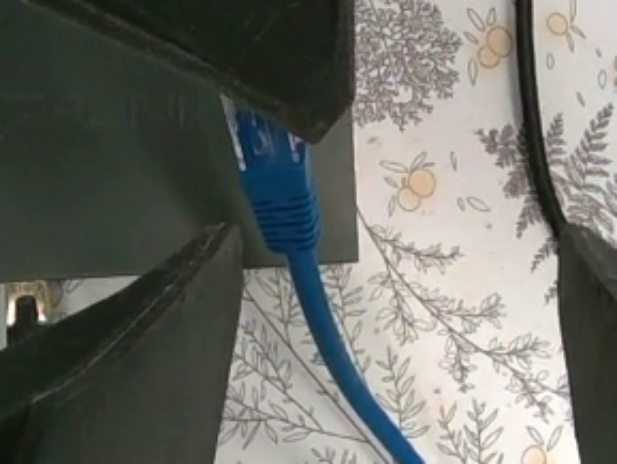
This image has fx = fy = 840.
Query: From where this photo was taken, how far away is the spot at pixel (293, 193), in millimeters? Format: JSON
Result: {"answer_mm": 166}
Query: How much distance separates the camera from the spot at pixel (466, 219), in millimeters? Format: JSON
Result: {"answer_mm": 296}
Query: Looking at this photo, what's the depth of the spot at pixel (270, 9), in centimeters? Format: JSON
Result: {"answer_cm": 13.3}
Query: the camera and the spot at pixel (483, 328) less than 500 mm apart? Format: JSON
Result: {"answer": true}
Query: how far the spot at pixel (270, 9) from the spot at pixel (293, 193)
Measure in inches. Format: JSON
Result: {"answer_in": 1.7}
